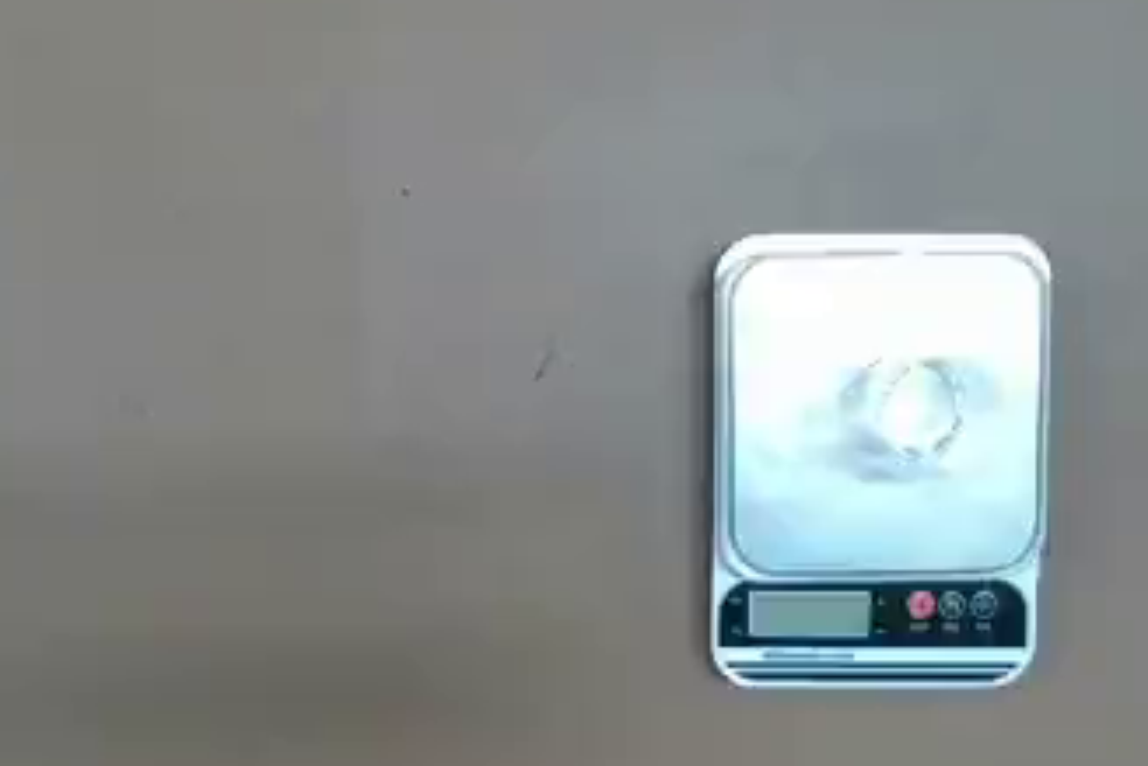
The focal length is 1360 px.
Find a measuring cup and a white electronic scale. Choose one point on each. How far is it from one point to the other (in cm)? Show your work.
Measuring cup: pixel (908, 407), depth ≈ 58.7 cm
White electronic scale: pixel (887, 512), depth ≈ 59.4 cm
Offset in the image plane ≈ 4.6 cm
Depth offset = 59.4 - 58.7 = 0.7 cm
Distance = sqrt(offset in the image plane^2 + depth offset^2) = sqrt(4.6^2 + 0.7^2) = 4.7 cm
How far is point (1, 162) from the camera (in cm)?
61.4
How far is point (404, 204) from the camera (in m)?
0.613
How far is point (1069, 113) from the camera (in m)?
0.602
